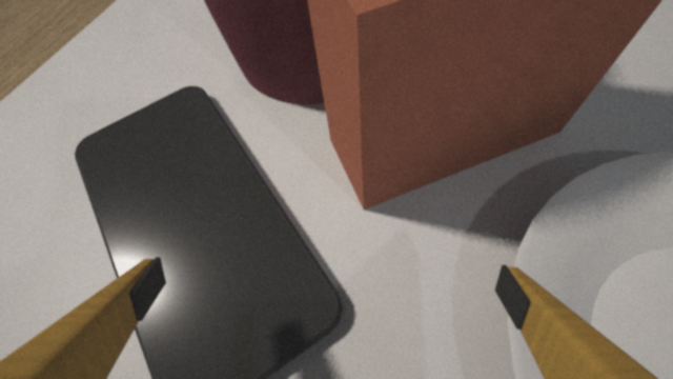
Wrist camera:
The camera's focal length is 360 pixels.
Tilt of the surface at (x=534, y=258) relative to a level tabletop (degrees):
30
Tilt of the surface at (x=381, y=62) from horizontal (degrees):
90
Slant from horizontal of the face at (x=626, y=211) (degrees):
30
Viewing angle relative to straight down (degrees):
28
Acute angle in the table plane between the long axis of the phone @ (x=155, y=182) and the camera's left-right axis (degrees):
56
